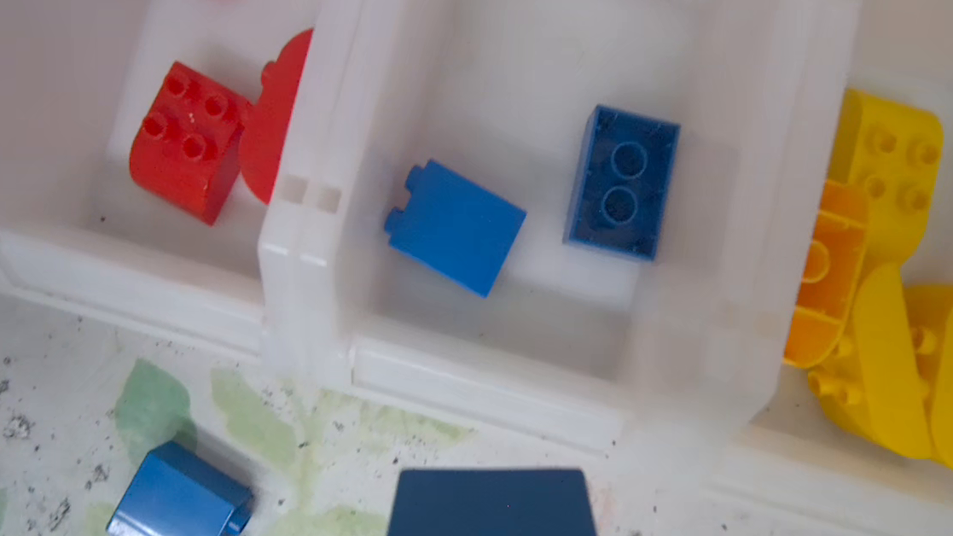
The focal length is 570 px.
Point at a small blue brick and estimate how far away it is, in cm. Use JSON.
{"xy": [453, 227], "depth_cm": 20.1}
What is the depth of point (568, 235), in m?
0.226
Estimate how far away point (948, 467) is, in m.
0.195
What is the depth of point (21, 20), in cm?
19.8
